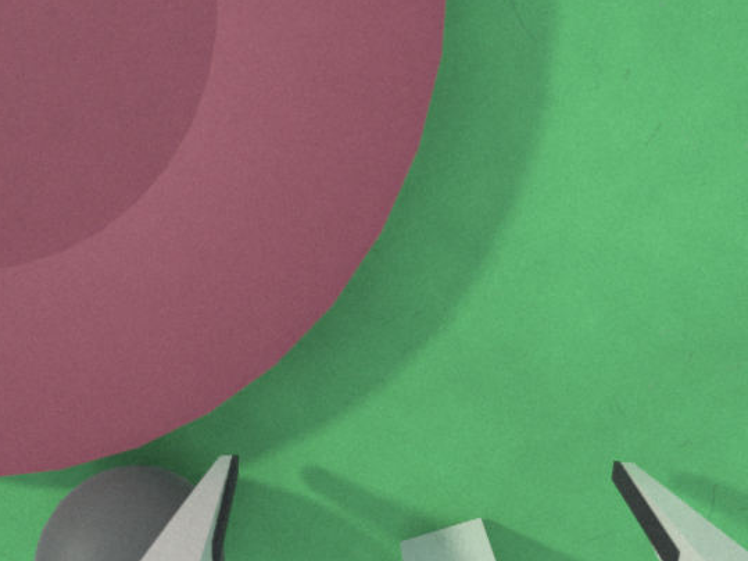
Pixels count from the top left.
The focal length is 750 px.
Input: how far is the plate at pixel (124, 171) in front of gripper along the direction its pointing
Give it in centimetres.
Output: 1.0 cm
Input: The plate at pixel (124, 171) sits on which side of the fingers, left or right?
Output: Left
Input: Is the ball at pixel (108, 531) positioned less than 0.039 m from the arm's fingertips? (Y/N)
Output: N
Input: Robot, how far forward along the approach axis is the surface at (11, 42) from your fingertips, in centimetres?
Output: 1.1 cm
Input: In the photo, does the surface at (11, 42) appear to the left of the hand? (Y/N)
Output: Y
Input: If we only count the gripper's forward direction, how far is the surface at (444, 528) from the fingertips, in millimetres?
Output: 10 mm
